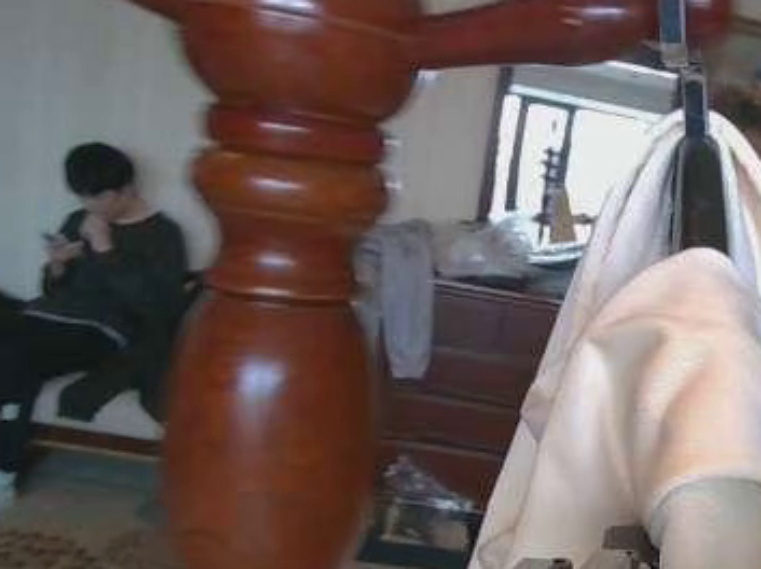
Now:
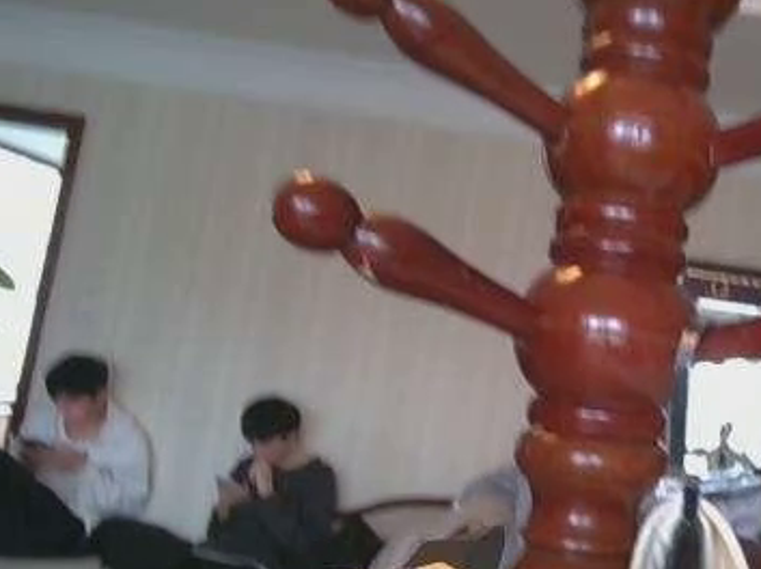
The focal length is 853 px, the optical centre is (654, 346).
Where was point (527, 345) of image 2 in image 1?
[187, 31]
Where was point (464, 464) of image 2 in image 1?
hidden
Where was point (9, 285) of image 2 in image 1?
out of view
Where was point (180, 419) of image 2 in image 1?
out of view
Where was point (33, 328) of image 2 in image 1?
out of view
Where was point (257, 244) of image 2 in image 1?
out of view
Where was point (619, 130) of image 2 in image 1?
out of view
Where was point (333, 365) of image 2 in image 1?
[169, 111]
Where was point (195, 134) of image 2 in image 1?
out of view
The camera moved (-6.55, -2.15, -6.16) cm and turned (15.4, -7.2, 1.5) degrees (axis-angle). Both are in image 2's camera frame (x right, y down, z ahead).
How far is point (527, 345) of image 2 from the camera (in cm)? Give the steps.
In image 1: (187, 31)
Lens distortion: small
Corrected for the turn = (187, 31) rotated by (-15.4, 7.2, -1.5) degrees = (335, 293)
Disparity in x = 335 − 527 = -192 px
Pixels from centre = 335 − 654 = -319 px
Depth = (focal length × move right − pixels from centre × move ahead) / disparity = (853 × (-6.55) − (-319) × (-6.16)) / (-192) = (-5587.15 − 1965.04) / (-192) = -7552.19 / (-192) = 39.3 cm
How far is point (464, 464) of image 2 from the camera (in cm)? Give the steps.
In image 1: hidden, so can't triangulate
Depth ≈ 344.9 cm
